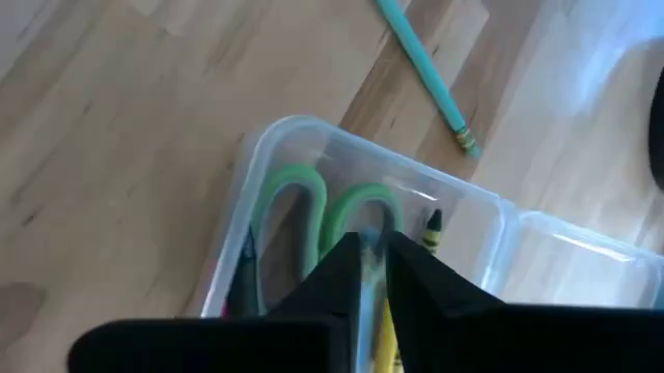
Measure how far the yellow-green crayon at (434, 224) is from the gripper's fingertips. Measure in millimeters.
Distance is 71 mm.
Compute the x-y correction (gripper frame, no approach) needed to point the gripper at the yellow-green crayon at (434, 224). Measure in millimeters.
Shift 37 mm right and 21 mm down.
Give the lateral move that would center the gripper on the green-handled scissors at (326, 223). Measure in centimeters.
I'd say 1.6 cm left.
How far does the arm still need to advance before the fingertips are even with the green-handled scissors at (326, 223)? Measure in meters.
Roughly 0.031 m ahead of the tips.
